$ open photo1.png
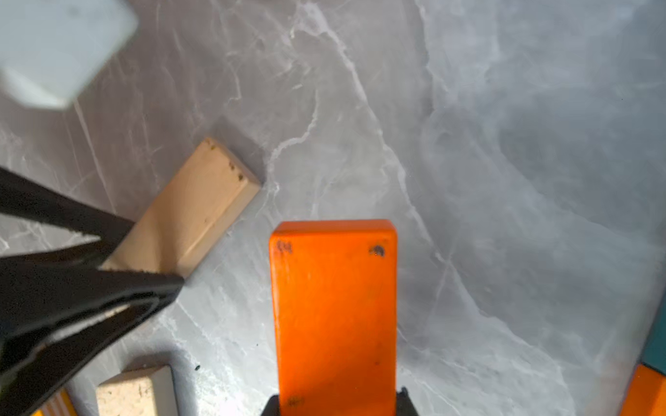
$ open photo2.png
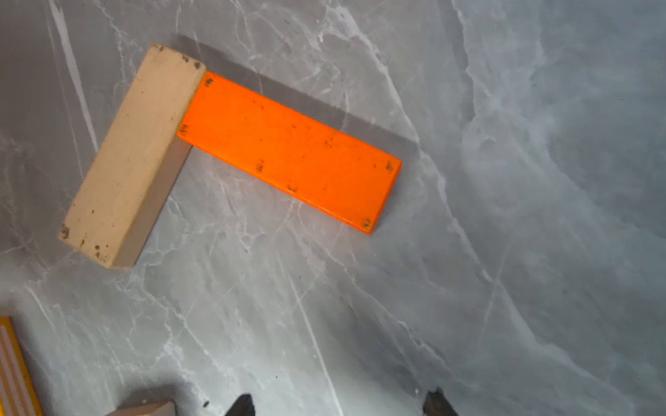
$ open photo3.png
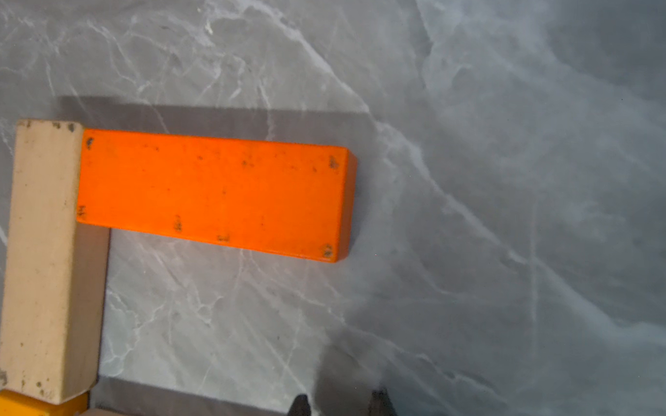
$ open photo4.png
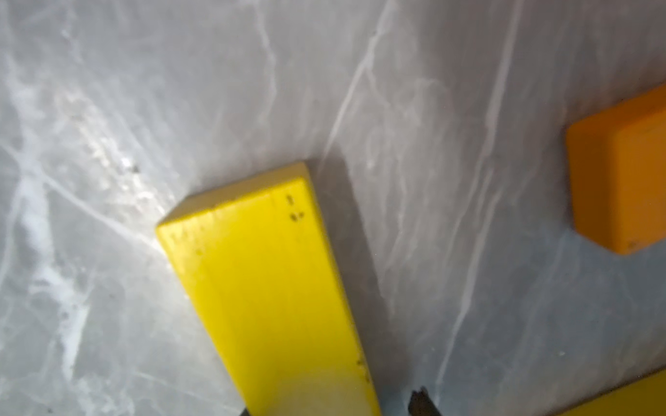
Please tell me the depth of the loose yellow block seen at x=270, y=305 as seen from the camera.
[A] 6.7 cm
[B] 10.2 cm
A

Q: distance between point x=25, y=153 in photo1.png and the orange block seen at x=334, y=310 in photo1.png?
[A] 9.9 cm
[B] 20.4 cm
B

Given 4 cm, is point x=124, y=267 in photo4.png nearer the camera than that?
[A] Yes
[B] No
B

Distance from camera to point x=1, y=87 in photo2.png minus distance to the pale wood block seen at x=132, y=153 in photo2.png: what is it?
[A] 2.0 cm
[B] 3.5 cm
B

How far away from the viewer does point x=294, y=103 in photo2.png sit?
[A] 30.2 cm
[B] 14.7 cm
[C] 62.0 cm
B

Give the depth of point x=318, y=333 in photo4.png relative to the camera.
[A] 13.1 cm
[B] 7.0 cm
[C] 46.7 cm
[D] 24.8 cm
B

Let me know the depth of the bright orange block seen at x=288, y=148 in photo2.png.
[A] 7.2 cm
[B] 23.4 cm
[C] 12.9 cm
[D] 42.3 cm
C

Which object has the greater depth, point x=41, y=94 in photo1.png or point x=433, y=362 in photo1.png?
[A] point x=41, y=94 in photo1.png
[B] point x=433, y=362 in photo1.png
B

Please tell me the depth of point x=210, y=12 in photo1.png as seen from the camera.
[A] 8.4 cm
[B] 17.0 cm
B

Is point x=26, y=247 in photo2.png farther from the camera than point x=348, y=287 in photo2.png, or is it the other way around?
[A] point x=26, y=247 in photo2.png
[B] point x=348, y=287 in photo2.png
A

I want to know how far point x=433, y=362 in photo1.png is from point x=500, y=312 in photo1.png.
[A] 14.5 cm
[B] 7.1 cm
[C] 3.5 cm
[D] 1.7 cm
C

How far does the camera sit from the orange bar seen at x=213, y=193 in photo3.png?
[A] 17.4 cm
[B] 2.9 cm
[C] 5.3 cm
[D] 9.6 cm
D

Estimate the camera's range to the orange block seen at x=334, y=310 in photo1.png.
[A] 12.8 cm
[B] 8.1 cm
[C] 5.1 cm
B

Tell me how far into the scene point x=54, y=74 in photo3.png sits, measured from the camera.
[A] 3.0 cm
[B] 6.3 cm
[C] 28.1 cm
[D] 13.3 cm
D

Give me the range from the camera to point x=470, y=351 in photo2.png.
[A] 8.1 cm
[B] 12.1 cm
B

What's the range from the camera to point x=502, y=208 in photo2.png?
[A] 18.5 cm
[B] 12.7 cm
B

